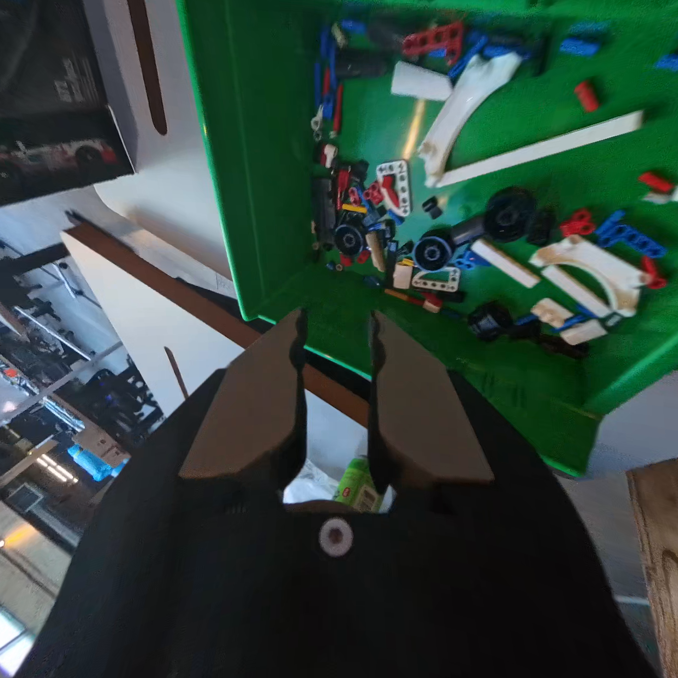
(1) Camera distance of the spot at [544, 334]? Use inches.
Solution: 9.4 inches.
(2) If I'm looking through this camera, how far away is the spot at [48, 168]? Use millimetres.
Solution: 294 millimetres.
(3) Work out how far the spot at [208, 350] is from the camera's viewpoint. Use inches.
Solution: 16.5 inches.
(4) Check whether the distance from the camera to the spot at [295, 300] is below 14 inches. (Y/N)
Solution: Y.
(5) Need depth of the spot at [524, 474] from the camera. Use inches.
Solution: 2.5 inches.
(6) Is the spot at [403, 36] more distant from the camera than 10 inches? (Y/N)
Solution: N.
